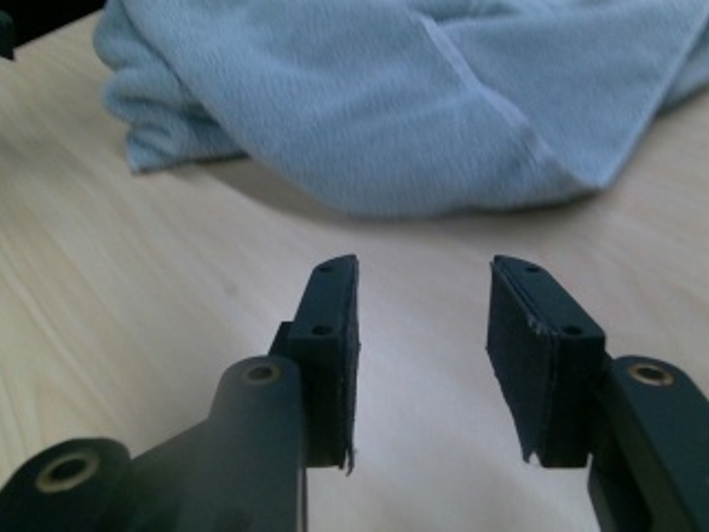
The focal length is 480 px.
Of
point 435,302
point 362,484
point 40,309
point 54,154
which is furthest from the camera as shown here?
point 54,154

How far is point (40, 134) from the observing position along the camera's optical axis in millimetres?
336

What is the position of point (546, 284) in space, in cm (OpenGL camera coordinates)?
(3.5, -0.4, -8.7)

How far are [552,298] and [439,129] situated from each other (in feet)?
0.416

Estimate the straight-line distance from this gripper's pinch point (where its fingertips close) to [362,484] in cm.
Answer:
7.2

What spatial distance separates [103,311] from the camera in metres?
0.219

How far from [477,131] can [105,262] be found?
18.4 centimetres

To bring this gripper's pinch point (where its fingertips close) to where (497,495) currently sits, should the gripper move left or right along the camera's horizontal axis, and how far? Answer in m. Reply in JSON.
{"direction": "right", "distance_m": 0.027}

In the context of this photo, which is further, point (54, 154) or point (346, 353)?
point (54, 154)

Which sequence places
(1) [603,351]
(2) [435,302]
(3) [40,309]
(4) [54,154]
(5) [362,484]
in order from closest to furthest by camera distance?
(1) [603,351] < (5) [362,484] < (2) [435,302] < (3) [40,309] < (4) [54,154]

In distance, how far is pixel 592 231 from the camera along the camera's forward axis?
19.3 centimetres

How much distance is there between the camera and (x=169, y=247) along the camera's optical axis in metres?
0.237

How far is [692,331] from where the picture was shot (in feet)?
0.519

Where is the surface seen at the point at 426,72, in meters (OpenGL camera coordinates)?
(0.031, 0.084, -0.207)

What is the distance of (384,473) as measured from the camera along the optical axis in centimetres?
15.0

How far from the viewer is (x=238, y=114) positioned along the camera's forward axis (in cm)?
22.5

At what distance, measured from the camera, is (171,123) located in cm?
26.0

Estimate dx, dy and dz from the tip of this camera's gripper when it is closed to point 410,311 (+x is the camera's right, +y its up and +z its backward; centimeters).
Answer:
(0.7, -0.9, -7.4)

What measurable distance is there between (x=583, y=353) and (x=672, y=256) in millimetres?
141

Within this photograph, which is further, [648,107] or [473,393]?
[648,107]

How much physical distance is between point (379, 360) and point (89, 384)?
116mm

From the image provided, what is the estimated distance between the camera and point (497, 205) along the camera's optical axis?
0.196 meters

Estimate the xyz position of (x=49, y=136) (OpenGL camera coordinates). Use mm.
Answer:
(-203, 87, -332)

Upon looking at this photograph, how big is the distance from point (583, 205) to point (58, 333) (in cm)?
23.5

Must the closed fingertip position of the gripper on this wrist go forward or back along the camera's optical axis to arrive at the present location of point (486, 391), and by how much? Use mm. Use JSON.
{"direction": "forward", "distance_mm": 48}

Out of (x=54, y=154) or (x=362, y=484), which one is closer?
(x=362, y=484)

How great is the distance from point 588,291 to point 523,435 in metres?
0.113
